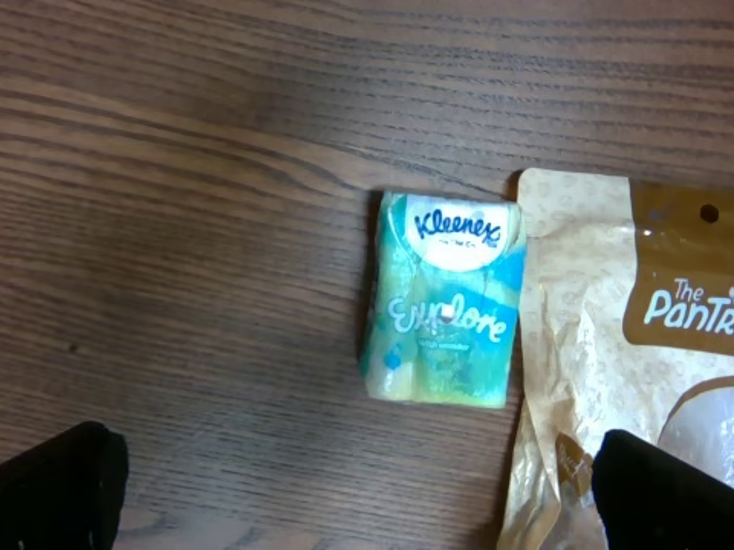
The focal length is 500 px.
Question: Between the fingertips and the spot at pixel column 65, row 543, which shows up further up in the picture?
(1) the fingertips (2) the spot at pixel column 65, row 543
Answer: 1

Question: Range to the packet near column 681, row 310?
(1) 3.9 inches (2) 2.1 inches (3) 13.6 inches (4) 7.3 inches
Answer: 4

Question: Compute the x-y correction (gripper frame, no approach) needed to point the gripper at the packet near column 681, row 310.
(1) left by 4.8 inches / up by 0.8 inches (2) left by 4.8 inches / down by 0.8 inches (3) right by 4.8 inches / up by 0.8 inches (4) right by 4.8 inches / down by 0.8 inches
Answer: 4

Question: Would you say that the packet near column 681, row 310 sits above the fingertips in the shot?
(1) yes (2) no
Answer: 1

